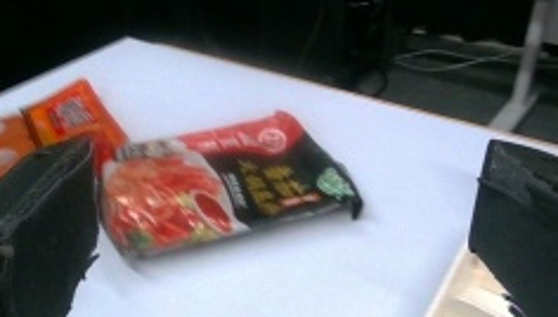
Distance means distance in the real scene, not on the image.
distance point <320, 29> and point <213, 249>
=> approximately 1447 mm
Estimate how far point <443, 188> lies from point <178, 202> in the physical scene.
=> approximately 231 mm
If you measured from the camera, would point <443, 188> or point <320, 29> be closer?
=> point <443, 188>
Give the 3D distance separating point <365, 289> and point <407, 233>.
=> approximately 70 mm
i need the depth for point <365, 289>
=> approximately 371 mm
Tell me if point <407, 233> is beyond 200 mm from the camera. Return a boolean.
=> true
Tell me the distance between the camera and point <466, 282>.
=> approximately 346 mm
What distance is point <178, 202> from the camera at?
=> approximately 400 mm
